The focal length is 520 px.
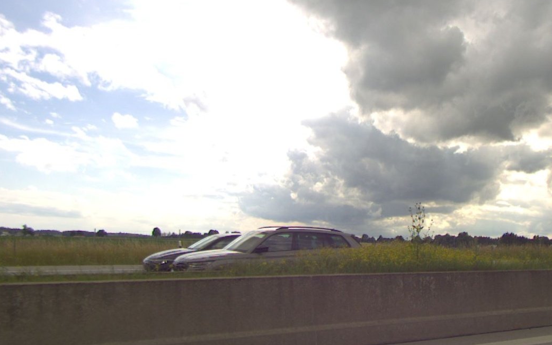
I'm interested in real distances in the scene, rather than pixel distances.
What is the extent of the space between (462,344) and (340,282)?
70.8 inches

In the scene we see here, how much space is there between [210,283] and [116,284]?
39.8 inches

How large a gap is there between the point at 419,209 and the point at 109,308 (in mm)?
4727

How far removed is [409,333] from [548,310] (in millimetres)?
3065

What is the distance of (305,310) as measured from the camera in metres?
6.35

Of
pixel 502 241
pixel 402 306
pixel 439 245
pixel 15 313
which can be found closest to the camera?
pixel 15 313

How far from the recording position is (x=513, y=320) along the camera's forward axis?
25.6 feet

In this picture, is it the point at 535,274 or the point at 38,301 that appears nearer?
the point at 38,301

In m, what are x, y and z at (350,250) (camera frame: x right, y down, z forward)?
(1.25, 1.25, 8.58)

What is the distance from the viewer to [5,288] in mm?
5061

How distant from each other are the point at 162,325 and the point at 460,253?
5.19 metres

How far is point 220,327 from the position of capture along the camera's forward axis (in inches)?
232

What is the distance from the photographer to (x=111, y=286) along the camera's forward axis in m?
5.47

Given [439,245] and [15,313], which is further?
[439,245]

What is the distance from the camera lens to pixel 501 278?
26.2 ft

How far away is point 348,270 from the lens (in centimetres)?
735

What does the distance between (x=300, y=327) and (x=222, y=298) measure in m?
1.08

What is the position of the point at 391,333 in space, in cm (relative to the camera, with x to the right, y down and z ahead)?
(157, 209, 678)

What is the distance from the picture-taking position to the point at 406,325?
22.7ft

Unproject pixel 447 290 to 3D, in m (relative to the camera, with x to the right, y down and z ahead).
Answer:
(2.55, 1.67, 7.43)

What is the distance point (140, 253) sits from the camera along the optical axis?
89.6 feet

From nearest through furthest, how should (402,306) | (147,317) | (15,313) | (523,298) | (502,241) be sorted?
(15,313) < (147,317) < (402,306) < (523,298) < (502,241)

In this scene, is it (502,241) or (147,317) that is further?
(502,241)
